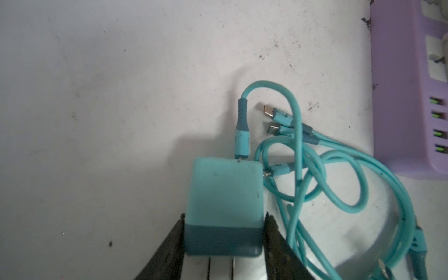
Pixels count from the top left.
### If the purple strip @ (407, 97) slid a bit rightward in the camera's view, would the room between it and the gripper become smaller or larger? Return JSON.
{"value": "larger"}

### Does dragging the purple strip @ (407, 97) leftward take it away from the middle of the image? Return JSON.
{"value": "no"}

